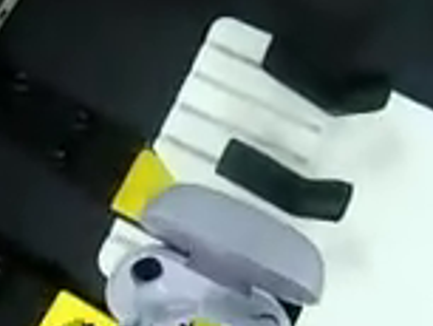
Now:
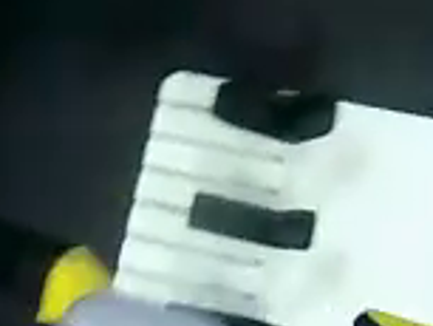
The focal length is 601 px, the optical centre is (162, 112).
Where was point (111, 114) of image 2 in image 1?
[153, 44]
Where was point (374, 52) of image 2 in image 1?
[422, 48]
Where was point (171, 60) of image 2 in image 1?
[224, 5]
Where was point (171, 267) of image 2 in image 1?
hidden
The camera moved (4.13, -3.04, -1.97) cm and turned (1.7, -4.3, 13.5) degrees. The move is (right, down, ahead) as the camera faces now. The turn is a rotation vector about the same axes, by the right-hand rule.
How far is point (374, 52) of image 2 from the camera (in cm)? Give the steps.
In image 1: (422, 48)
Lens distortion: too large to triangulate
Estimated depth ≈ 34.3 cm
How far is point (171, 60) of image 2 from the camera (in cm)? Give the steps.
In image 1: (224, 5)
Lens distortion: small
With the camera's turn undone = (224, 5) rotated by (-1.7, 4.3, -13.5) degrees = (244, 5)
Disparity in x = 244 - 171 = 73 px
Pixels from centre = 244 - 162 = 82 px
Depth = (focal length × move right - pixels from centre × move ahead) / disparity = (601 × 4.13 - 82 × (-1.97)) / 73 = (2482.13 - (-161.54)) / 73 = 2643.67 / 73 = 36.2 cm
